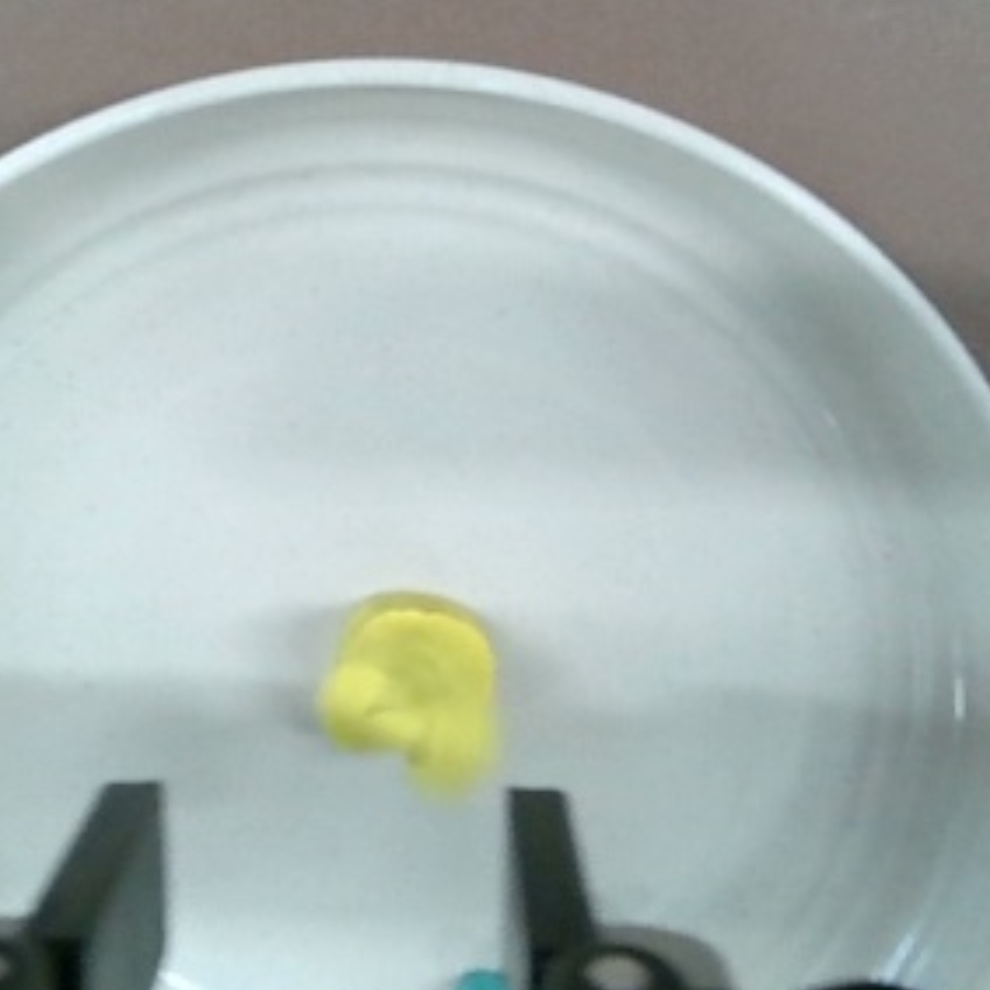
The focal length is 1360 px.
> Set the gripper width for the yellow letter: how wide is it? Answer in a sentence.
For the yellow letter, the width is 28 millimeters.
